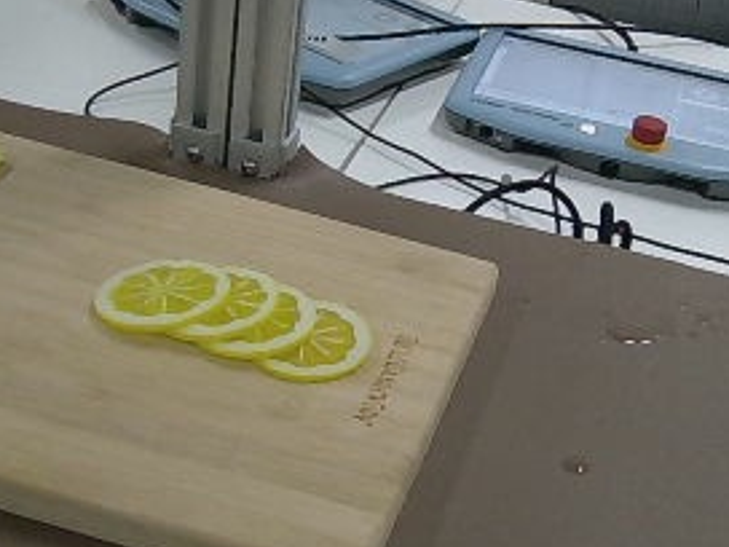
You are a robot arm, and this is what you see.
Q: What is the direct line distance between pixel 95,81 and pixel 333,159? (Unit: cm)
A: about 21.5 cm
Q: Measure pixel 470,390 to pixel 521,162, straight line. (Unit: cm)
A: about 45.7 cm
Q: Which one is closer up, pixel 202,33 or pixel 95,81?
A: pixel 202,33
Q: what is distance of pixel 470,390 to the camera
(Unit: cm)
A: about 58.2 cm
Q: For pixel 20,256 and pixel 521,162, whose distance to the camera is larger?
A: pixel 521,162
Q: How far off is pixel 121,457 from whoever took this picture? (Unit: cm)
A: about 49.6 cm
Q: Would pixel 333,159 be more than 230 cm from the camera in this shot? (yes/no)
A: no
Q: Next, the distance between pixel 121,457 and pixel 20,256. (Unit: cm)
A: about 15.0 cm
